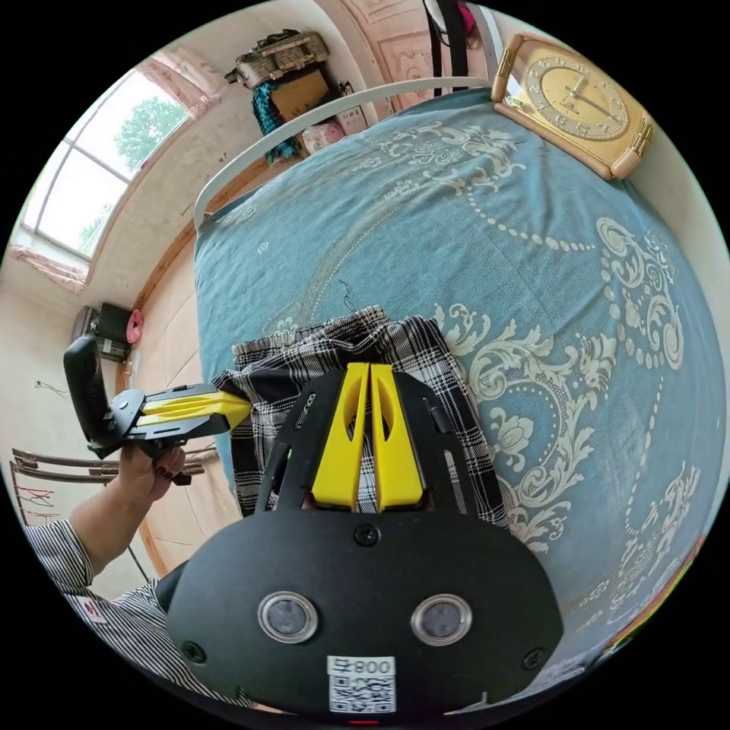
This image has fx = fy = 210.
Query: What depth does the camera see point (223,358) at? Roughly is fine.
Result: 9 in
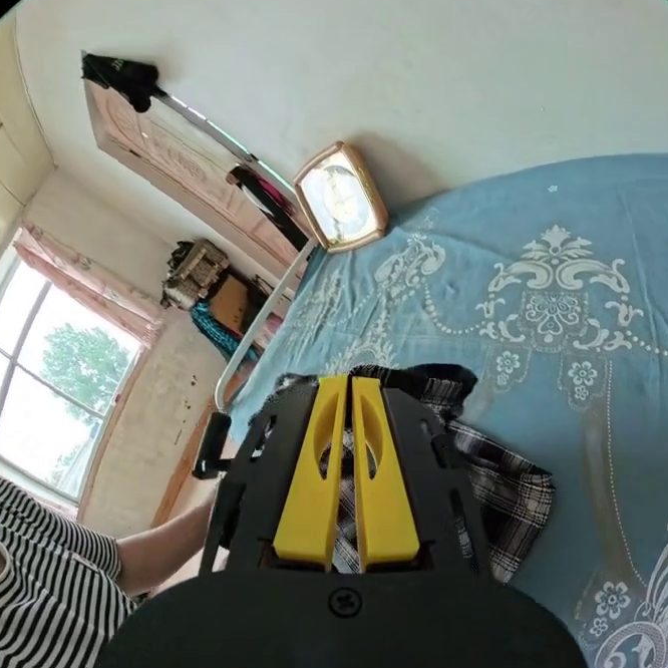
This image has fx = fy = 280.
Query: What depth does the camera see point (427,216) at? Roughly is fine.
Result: 26 in
